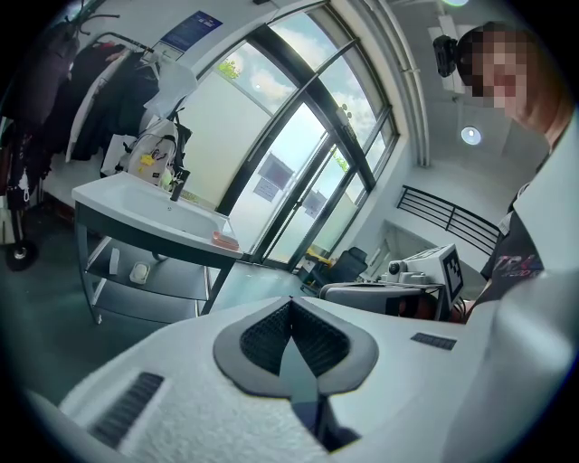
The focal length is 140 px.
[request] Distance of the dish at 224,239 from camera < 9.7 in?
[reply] No
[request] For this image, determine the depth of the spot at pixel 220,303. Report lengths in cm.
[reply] Roughly 113.2 cm from the viewpoint.
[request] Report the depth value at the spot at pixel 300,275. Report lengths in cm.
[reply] Around 260.6 cm.
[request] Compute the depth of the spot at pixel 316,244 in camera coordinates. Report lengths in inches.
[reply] Around 107.9 in.
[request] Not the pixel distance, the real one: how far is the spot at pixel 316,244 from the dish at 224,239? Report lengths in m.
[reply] Somewhere around 2.338 m.
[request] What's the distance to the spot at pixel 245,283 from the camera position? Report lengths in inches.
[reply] Its depth is about 63.6 in.
